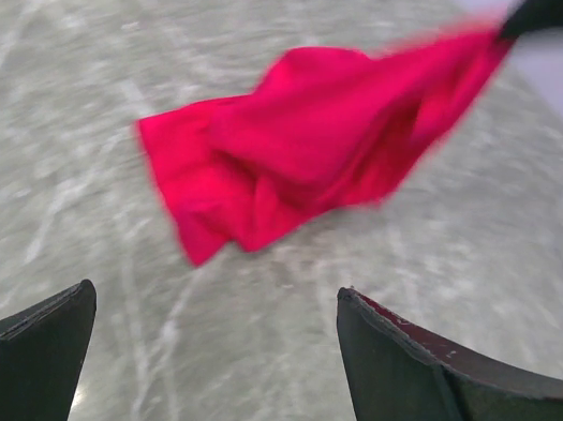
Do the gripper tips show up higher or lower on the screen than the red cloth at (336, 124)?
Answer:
Lower.
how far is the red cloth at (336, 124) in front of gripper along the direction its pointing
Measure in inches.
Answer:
8.5 in.
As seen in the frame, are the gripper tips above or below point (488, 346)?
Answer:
Above.
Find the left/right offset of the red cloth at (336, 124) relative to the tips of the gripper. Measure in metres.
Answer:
Right: 0.089 m.
